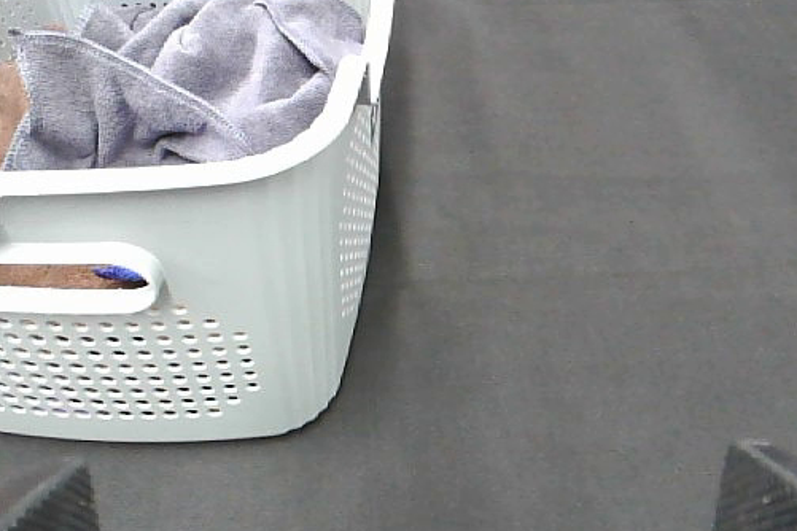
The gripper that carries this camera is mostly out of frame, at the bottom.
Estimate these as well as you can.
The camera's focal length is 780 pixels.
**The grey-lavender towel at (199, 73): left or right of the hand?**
Left

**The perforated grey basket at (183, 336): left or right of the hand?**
Left

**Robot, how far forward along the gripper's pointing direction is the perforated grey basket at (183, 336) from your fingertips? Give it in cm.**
Around 19.8 cm

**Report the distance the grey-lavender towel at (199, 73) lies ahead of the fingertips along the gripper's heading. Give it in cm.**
Around 39.1 cm

